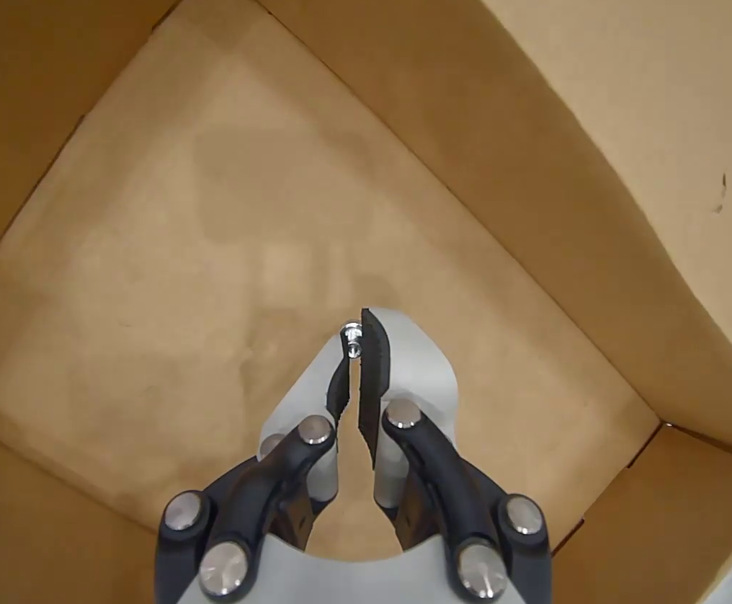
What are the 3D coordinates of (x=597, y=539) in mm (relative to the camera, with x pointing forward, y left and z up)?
(179, -126, -130)

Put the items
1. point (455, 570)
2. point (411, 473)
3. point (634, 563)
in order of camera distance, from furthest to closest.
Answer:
point (634, 563) → point (411, 473) → point (455, 570)

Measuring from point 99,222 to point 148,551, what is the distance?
0.460 feet

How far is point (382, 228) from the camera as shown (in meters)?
0.152

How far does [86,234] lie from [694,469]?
0.977 ft

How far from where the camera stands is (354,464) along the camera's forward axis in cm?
16.4

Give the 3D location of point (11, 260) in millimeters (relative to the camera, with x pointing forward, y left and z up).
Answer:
(128, 135, 15)

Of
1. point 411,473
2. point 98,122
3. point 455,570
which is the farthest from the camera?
point 98,122

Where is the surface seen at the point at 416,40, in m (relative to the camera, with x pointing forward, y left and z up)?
(0.098, -0.014, 0.073)

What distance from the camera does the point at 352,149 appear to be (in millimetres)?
144

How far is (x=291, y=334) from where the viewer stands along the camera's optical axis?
5.95 inches

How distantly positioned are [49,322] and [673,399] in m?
0.281

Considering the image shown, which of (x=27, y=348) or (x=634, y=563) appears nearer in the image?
(x=27, y=348)

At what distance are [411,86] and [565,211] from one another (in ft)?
0.215

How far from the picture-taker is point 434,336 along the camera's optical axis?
163 millimetres

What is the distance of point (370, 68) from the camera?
121 mm

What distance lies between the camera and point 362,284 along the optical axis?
15.4 cm

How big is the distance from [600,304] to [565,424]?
77mm

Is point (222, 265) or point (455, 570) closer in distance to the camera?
point (455, 570)

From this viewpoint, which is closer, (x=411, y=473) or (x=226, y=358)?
(x=411, y=473)

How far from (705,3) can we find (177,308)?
29.5cm

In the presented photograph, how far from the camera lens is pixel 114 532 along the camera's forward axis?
142mm

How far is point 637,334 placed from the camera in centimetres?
14.2
